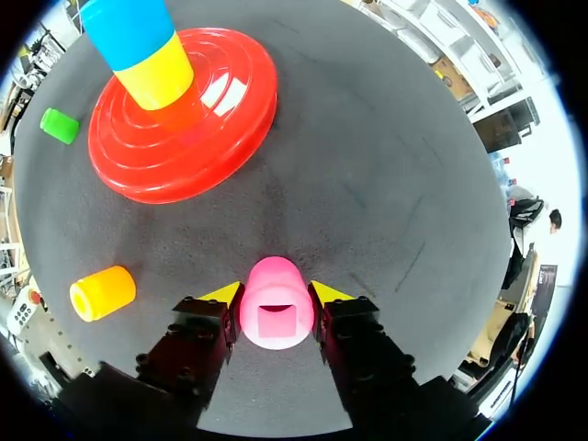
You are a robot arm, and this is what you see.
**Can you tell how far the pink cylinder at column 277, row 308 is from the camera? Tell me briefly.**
Roughly 3 inches from the viewpoint.

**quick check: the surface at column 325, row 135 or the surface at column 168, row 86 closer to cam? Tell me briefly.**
The closer one is the surface at column 168, row 86.

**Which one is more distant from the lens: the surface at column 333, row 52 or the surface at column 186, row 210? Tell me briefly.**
My answer is the surface at column 333, row 52.

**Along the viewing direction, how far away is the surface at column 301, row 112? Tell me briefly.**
Roughly 5 inches.

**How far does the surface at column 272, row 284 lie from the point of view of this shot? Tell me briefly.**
The surface at column 272, row 284 sits about 3 inches away.

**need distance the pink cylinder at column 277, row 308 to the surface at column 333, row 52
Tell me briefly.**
Looks like 9 inches.

